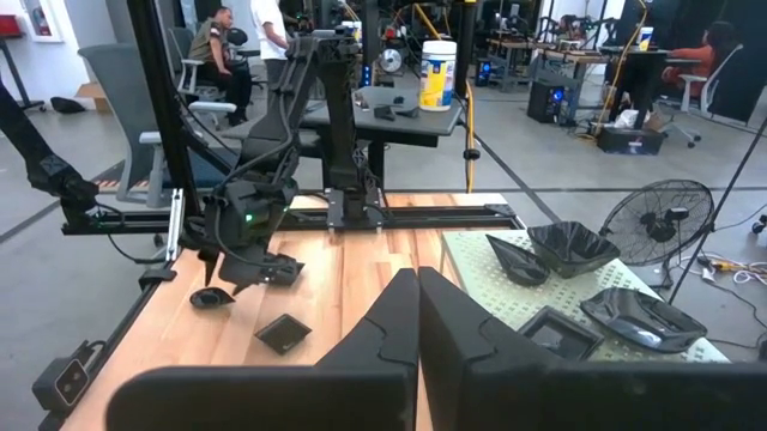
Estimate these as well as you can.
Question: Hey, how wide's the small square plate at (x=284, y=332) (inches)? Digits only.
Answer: 2.3

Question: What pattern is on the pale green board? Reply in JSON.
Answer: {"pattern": "grid of small holes"}

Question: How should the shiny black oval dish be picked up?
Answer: Grip it gently by its rim and keep it level, since its glossy surface may be slippery.

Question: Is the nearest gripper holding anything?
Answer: No, the gripper's fingers are closed together with nothing visible between them.

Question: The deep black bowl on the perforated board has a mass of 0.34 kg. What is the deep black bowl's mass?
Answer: The deep black bowl has a mass of 0.34 kg.

